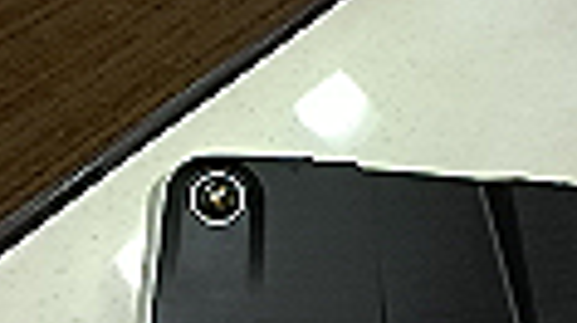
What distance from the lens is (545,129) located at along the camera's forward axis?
0.954 m

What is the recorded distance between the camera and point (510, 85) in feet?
3.183

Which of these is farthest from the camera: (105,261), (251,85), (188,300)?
(251,85)

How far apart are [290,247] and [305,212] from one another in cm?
4.2

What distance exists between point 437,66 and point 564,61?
0.364 meters

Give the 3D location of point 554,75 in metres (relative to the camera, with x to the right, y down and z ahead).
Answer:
(0.633, -0.205, 1.010)

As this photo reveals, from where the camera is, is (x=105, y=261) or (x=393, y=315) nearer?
(x=393, y=315)

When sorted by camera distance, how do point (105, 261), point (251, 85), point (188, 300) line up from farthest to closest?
point (251, 85) → point (105, 261) → point (188, 300)

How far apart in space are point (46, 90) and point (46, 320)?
13.76 inches

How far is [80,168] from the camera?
0.714 metres

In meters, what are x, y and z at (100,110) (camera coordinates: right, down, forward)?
(-0.298, -0.081, 0.749)

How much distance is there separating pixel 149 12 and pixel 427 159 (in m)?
0.580

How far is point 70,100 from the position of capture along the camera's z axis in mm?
744

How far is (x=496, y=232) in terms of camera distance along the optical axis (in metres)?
0.552

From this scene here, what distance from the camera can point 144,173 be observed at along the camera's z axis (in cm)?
72.9

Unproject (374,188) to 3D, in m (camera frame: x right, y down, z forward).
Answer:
(0.106, 0.033, 0.539)

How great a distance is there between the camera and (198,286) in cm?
46.7

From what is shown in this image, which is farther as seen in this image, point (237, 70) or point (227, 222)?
point (237, 70)

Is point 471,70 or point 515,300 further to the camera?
point 471,70

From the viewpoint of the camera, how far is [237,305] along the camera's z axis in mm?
464

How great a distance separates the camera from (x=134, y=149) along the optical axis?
743mm

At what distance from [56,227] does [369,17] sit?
2.282 ft

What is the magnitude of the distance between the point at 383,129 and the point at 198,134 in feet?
1.150
